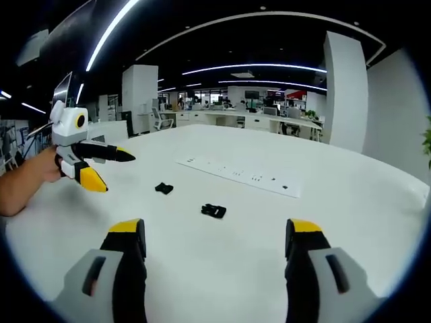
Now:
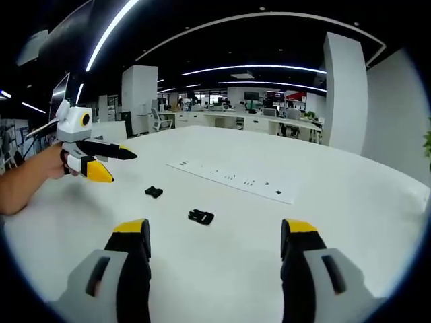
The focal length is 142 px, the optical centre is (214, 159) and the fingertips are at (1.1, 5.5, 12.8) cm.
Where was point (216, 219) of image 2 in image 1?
[227, 213]
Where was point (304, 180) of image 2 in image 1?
[308, 176]
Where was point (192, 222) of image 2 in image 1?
[205, 216]
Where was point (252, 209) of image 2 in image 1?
[261, 203]
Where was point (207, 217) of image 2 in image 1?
[219, 211]
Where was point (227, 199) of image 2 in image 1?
[237, 194]
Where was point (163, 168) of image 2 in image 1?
[170, 165]
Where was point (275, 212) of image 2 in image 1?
[282, 207]
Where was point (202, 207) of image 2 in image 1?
[214, 202]
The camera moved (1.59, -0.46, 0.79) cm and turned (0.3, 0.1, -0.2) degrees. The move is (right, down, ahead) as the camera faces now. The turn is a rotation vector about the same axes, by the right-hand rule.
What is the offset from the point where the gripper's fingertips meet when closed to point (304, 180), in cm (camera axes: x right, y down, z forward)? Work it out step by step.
Same point in image 1: (308, 176)
Lens distortion: too large to triangulate
Depth ≈ 27.1 cm
Right of the camera ≈ 20.3 cm
Down from the camera ≈ 4.6 cm
From the fingertips = (right, down, depth) - fingertips = (20.3, 4.6, 27.1) - (1.1, 5.5, 12.8) = (19.2, -0.9, 14.3) cm
Between the fingers? no
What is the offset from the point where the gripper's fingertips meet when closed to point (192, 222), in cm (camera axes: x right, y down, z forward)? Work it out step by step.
Same point in image 1: (205, 216)
Lens distortion: small
With the camera's turn undone = (205, 216) rotated by (-0.3, -0.1, 0.2) degrees = (205, 217)
Disparity in x = 205 - 192 = 13 px
Pixels from centre = 205 - 214 = -9 px
Depth = (focal length * move right - pixels from centre * move ahead) / disparity = (142 * 1.59 - (-9) * 0.79) / 13 = (225.78 - (-7.11)) / 13 = 232.89 / 13 = 17.9 cm
Right of the camera ≈ -2.9 cm
Down from the camera ≈ 8.6 cm
From the fingertips = (right, down, depth) - fingertips = (-2.9, 8.6, 17.9) - (1.1, 5.5, 12.8) = (-4.0, 3.1, 5.1) cm
Between the fingers? no
